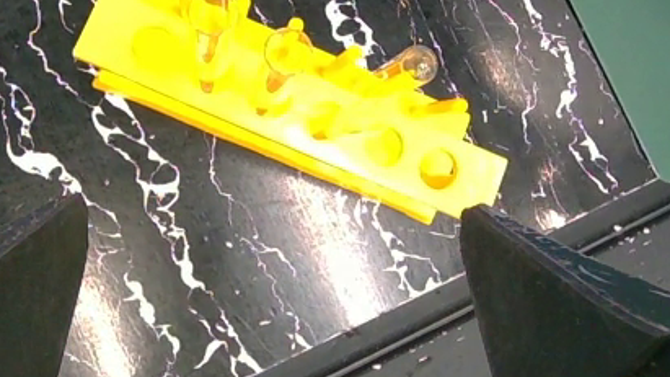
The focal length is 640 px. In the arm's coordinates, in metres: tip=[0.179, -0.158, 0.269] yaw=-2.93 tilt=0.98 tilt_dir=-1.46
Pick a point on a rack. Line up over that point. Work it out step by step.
Rack: at (300, 105)
Spot straight below the gripper: (222, 207)
Gap right in the picture ~ 0.035 m
Gap up in the picture ~ 0.053 m
Picture right, in the arm's axes = (cos(yaw), sin(yaw)) = (cos(-2.93), sin(-2.93)) = (-0.978, -0.210)
Picture up, in the arm's axes = (-sin(yaw), cos(yaw)) = (0.210, -0.978)
Move = gap right * picture right + gap up * picture up = 0.035 * (-0.978, -0.210) + 0.053 * (0.210, -0.978) = (-0.023, -0.059) m
Goal = tip + move = (0.179, -0.158) + (-0.023, -0.059) = (0.156, -0.217) m
Length of the move = sqrt((-0.023)**2 + (-0.059)**2) = 0.063 m
Lined up before moving (within 0.02 m)? 0.063 >= 0.02, so no
